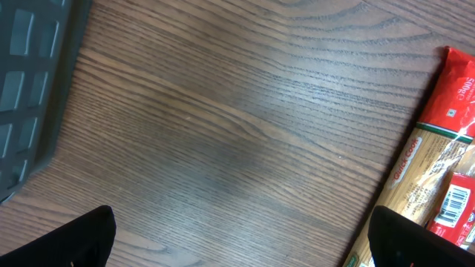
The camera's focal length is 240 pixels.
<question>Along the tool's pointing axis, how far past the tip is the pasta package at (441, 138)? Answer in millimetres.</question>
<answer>102</answer>
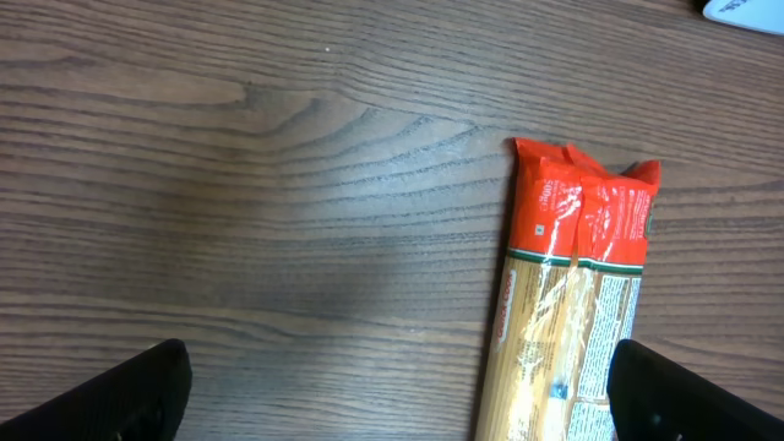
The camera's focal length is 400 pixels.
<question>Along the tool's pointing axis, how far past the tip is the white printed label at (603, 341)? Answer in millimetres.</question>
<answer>103</answer>
